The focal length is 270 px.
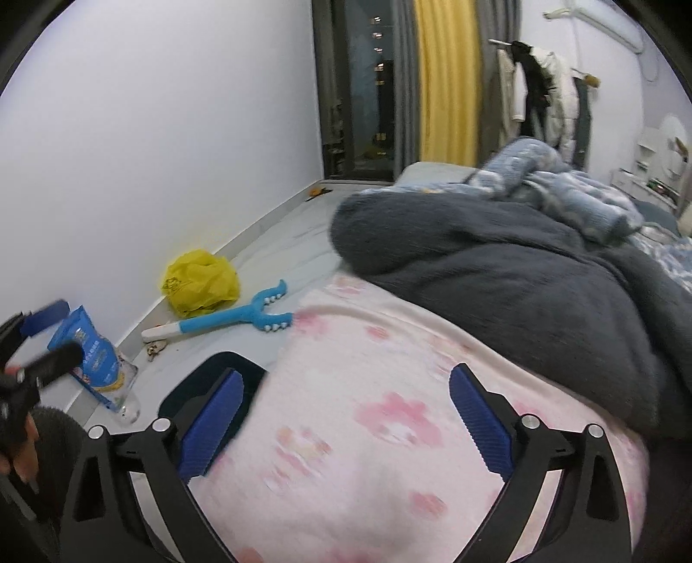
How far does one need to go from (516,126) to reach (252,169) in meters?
1.662

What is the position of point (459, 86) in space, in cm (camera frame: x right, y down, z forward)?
(78.6, -141.5, 129.9)

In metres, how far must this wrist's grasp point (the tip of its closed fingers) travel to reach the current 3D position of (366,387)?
0.112

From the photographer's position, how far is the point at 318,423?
0.203 meters

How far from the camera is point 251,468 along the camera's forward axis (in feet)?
0.575

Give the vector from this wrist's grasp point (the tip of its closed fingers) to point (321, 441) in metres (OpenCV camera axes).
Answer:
(-0.020, 0.082, 0.060)

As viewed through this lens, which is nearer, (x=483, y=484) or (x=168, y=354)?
(x=483, y=484)

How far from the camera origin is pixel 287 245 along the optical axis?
1448mm

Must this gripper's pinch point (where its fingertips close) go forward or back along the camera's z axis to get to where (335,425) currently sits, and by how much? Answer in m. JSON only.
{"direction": "forward", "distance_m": 0.071}

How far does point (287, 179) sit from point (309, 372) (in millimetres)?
1814

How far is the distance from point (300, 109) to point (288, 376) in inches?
82.55

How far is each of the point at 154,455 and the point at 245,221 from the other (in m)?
1.561

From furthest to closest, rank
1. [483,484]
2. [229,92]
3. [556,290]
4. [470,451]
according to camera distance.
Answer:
[229,92], [556,290], [470,451], [483,484]

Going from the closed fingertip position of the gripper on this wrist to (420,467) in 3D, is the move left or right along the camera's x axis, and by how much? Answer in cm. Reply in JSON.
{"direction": "right", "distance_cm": 5.5}

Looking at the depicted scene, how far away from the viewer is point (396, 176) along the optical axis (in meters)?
1.843

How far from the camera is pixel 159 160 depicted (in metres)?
0.796

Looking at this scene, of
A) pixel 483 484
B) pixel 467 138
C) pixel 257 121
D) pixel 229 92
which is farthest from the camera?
pixel 467 138

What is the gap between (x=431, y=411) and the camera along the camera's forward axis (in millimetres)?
205

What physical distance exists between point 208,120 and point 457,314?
135.0 cm

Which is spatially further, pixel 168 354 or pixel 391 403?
pixel 168 354

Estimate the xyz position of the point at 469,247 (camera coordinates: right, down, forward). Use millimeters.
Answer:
(150, -54, 295)

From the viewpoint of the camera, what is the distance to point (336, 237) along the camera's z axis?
14.63 inches

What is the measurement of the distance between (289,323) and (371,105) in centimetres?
201.9

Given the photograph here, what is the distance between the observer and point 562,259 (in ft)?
0.833

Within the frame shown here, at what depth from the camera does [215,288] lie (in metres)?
0.976

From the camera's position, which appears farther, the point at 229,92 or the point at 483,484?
the point at 229,92

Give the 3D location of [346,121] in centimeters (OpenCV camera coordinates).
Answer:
(0.7, -149.5, 198.8)
